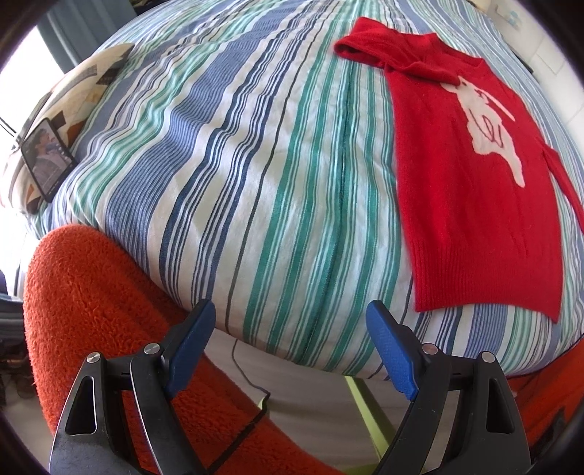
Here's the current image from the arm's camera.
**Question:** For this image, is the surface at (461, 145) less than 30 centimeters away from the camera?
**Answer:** Yes.

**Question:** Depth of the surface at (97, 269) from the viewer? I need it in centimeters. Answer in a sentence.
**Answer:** The range from the camera to the surface at (97, 269) is 11.6 centimeters.

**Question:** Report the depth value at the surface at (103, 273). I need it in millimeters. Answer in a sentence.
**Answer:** Measured from the camera, the surface at (103, 273) is 119 millimeters away.

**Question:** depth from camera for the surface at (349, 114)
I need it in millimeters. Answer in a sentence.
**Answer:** The distance from the camera to the surface at (349, 114) is 184 millimeters.

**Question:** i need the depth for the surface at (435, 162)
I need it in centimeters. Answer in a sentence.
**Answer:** From where the picture was taken, the surface at (435, 162) is about 16.4 centimeters away.

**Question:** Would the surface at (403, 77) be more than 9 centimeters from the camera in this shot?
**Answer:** Yes.

